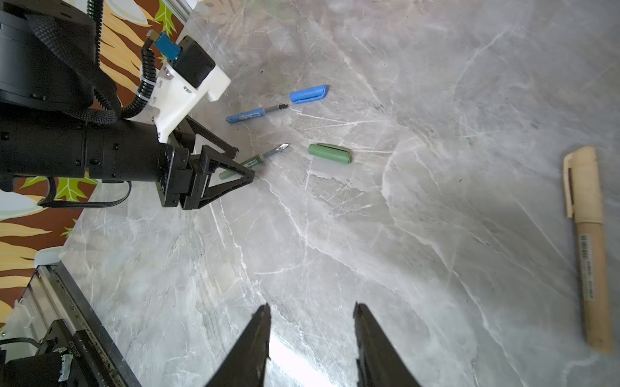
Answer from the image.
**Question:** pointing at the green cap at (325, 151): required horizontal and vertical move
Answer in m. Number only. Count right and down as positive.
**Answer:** [+0.02, -0.01]

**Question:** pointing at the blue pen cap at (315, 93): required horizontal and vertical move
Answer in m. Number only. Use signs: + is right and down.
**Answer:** [+0.01, -0.07]

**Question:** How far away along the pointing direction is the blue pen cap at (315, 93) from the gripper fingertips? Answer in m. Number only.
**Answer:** 0.27

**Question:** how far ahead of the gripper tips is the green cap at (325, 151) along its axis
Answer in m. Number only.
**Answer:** 0.20

